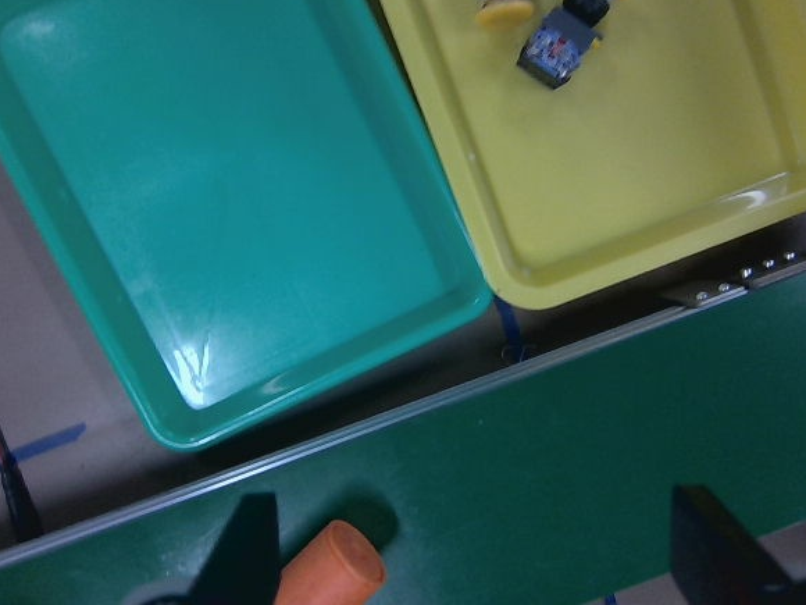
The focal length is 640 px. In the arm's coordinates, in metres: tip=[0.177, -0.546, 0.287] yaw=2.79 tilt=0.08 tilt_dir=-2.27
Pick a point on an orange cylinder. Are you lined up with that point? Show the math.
Orange cylinder: pixel (338, 570)
Going straight down, the gripper lands at: (430, 346)
Error right in the picture ≈ -0.057 m
Error up in the picture ≈ -0.115 m
Picture right, in the arm's axes = (cos(yaw), sin(yaw)) = (cos(2.79), sin(2.79)) = (-0.939, 0.344)
Picture up, in the arm's axes = (-sin(yaw), cos(yaw)) = (-0.344, -0.939)
Move = error right × picture right + error up × picture up = -0.057 × (-0.939, 0.344) + (-0.115) × (-0.344, -0.939) = (0.093, 0.088) m
Goal = tip + move = (0.177, -0.546) + (0.093, 0.088) = (0.270, -0.458) m
Length of the move = √(0.093² + 0.088²) = 0.128 m
Lined up (within 0.02 m)? 0.128 ≥ 0.02, so no
